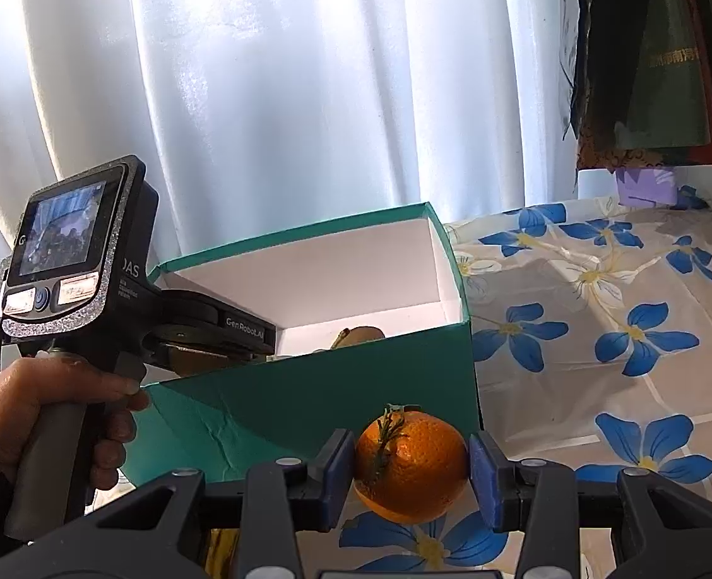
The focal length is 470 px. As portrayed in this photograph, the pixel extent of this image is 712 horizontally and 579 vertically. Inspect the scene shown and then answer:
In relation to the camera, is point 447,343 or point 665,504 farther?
point 447,343

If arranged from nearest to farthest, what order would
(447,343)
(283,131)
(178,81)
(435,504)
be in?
(435,504) < (447,343) < (178,81) < (283,131)

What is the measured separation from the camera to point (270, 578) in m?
0.06

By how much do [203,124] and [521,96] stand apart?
417mm

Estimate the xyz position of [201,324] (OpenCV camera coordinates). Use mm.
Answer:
(-78, 17, 228)

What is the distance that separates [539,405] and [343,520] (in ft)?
0.55

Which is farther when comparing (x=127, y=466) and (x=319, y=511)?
(x=127, y=466)

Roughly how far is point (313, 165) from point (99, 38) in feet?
1.16

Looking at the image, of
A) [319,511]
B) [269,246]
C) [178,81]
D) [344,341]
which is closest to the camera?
[319,511]

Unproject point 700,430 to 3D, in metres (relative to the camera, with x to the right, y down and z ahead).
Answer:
(0.243, 0.097, 0.257)

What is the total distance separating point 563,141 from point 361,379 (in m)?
0.52

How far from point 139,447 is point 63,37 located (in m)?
0.52

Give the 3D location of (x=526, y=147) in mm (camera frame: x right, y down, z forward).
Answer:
(235, -205, 613)

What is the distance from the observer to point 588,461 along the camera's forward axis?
270 millimetres

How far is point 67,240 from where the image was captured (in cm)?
18.4

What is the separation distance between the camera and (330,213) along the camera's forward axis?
66.1 centimetres

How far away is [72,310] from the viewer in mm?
171

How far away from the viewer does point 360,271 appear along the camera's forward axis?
0.47 meters

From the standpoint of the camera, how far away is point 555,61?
537 mm

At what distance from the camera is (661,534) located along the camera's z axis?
2.12 inches

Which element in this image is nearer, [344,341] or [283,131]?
[344,341]

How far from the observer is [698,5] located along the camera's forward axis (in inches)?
10.94

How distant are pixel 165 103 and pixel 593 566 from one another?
628mm
